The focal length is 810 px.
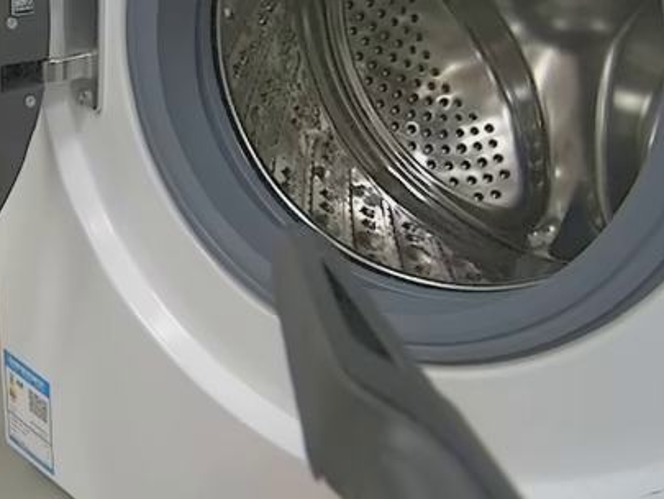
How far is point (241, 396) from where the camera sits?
0.56 meters

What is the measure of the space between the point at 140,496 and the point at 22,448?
6.10 inches

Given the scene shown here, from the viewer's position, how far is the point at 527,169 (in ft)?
2.62

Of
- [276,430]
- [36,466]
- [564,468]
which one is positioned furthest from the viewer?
[36,466]

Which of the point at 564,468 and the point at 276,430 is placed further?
the point at 276,430

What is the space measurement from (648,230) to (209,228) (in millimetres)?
251

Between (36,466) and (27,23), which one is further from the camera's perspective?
(36,466)

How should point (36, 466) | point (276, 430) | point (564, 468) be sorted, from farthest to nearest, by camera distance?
point (36, 466) > point (276, 430) > point (564, 468)

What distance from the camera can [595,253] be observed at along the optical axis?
0.41 meters

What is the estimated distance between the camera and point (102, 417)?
2.109ft

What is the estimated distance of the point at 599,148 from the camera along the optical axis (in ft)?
2.48

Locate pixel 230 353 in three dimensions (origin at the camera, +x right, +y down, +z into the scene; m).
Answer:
(-0.069, 0.071, 0.561)

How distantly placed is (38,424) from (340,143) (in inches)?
15.42

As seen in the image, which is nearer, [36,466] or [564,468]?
[564,468]

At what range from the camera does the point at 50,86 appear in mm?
540

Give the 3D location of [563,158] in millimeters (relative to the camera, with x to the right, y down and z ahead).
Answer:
(192, -82, 781)

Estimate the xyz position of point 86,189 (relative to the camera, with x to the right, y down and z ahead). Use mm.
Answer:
(-176, -40, 569)

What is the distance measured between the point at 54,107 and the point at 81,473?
1.063 ft

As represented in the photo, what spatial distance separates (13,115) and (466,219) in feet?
1.53

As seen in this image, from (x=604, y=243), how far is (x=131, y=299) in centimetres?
30.6

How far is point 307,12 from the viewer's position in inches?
31.40

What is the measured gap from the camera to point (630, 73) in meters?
0.71

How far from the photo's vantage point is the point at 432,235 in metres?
0.81
